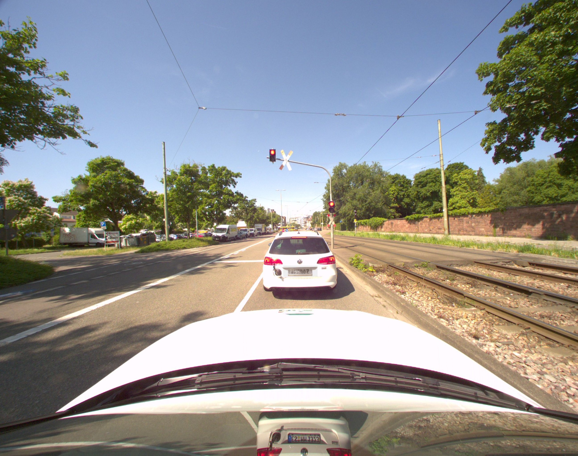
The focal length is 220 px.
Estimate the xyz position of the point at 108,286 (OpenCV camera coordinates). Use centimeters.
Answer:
(-527, 170, 618)

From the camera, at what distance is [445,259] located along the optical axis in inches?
314

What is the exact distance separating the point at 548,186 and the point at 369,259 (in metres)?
71.5

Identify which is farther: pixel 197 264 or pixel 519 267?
pixel 197 264

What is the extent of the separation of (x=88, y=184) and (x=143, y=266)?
52.3 feet

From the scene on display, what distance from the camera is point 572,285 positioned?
194 inches

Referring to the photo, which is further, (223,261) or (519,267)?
(223,261)

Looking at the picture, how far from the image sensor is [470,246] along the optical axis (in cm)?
1088

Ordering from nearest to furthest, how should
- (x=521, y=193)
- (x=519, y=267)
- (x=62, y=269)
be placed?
(x=519, y=267) < (x=62, y=269) < (x=521, y=193)

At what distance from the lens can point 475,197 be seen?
73.1 metres

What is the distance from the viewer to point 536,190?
5244cm

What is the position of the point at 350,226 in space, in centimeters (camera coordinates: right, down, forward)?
(1518, 3, 5679)

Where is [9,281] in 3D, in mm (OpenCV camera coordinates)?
(-9875, 1889, 7532)

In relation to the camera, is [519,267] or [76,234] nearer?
[519,267]

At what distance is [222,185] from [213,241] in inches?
437

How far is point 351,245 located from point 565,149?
37.8 feet

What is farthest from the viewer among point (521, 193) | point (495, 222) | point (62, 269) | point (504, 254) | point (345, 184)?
point (521, 193)

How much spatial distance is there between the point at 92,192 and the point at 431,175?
287 feet

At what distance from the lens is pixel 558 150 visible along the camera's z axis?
10.8m

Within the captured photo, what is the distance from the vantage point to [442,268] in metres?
7.10

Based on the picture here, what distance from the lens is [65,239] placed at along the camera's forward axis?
34.0 metres

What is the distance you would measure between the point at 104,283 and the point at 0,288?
13.0 ft

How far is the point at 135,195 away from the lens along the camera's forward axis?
24.3 meters
